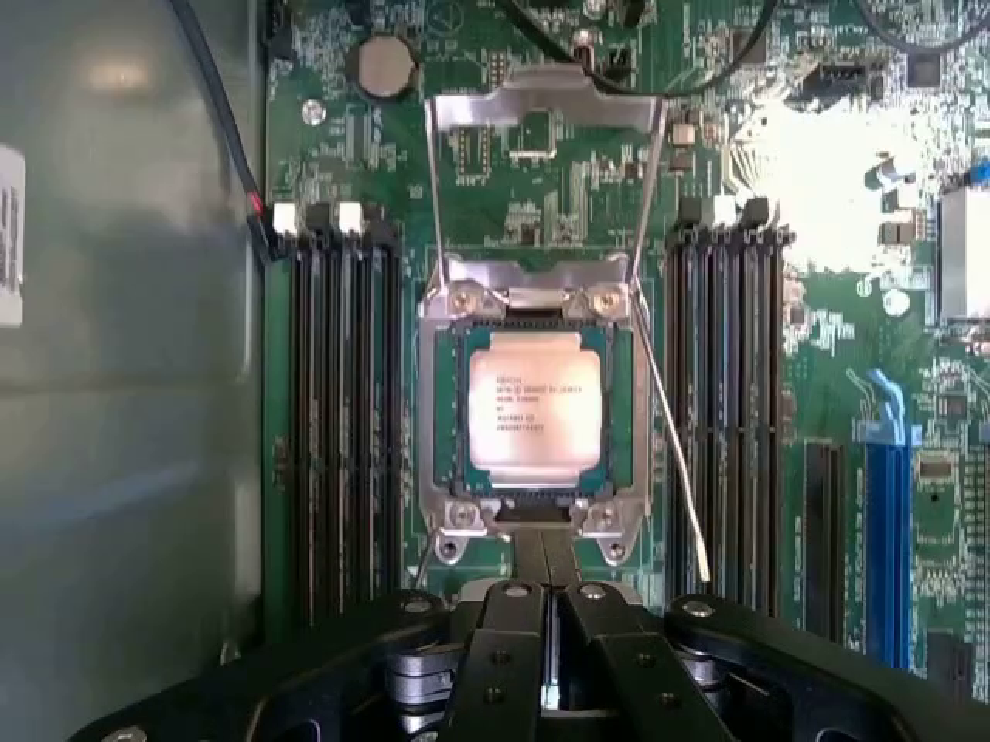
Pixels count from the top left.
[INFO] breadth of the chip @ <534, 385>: 43 millimetres.
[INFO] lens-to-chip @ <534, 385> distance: 195 millimetres.
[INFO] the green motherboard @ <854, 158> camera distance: 202 millimetres.
